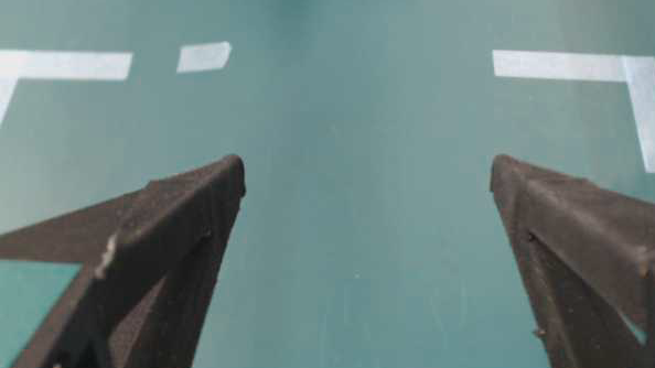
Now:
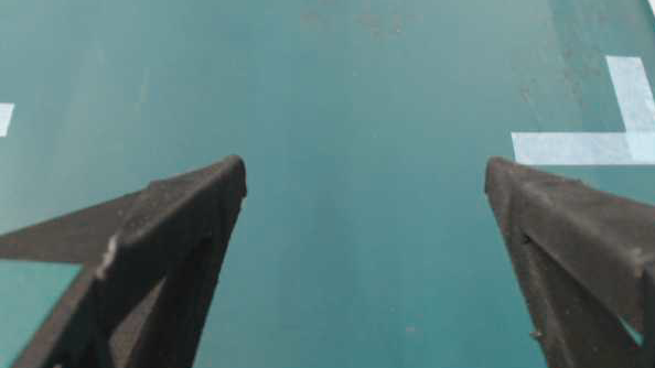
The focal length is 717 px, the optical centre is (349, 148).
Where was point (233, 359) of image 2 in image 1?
out of view
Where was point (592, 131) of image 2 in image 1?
out of view
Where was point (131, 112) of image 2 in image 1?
out of view
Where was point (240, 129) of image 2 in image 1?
out of view
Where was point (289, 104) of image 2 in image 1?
out of view
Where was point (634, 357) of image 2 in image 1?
on the gripper
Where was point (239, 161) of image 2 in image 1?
on the gripper
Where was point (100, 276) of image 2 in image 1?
on the gripper
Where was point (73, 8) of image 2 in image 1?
out of view
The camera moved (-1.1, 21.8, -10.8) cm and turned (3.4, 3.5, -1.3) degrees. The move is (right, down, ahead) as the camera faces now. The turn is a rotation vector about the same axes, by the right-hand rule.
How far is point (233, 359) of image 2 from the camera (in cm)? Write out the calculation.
Match in image 1: out of view, so can't triangulate
Estimated depth ≈ 25.2 cm
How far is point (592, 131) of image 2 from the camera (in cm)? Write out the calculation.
Match in image 1: out of view, so can't triangulate
Estimated depth ≈ 32.9 cm
